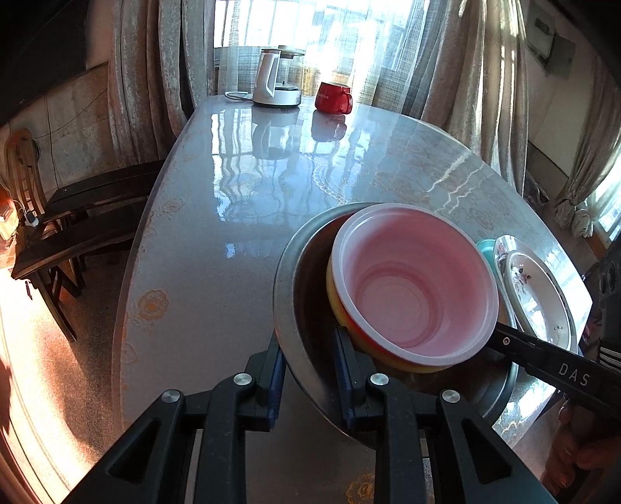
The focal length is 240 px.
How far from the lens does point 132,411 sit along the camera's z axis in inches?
4.03

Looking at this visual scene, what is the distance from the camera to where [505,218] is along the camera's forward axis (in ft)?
1.206

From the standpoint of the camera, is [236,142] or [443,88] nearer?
[236,142]

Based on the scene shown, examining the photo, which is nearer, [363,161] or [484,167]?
[363,161]

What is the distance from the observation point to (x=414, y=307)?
0.162 metres

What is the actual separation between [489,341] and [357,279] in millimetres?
104

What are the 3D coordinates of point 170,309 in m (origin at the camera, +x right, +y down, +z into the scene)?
(-0.102, 0.029, 0.153)

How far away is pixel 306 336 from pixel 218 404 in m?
0.058

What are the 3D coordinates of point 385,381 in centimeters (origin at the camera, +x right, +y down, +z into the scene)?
(2.8, 4.0, 7.7)

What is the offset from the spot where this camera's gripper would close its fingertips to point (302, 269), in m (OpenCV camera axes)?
(-0.003, -0.035, 0.008)

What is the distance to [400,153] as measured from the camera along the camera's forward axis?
0.424m

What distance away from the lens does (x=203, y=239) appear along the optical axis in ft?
0.654

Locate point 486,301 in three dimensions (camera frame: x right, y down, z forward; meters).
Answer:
(0.117, 0.020, 0.124)

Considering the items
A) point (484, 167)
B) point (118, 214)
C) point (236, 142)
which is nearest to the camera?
point (236, 142)

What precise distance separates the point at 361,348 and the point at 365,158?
34.7 centimetres

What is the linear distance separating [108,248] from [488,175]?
5.651 ft

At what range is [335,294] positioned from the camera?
12.0cm

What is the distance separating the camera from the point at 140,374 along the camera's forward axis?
119 millimetres

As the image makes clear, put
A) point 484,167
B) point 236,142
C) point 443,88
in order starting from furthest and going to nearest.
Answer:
point 443,88, point 484,167, point 236,142

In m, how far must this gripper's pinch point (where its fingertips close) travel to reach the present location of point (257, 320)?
0.048

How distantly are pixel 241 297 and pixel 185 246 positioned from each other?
76 mm

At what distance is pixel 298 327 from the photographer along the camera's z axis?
0.370 ft

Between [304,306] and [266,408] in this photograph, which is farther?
[304,306]

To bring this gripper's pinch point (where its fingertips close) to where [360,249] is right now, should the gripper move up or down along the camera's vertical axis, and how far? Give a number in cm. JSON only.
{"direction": "up", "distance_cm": 4.8}

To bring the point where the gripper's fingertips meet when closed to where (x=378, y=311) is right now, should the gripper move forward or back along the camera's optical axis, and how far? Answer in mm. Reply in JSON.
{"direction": "forward", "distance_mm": 27}

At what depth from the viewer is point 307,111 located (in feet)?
1.686

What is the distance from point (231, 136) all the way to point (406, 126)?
0.592 metres
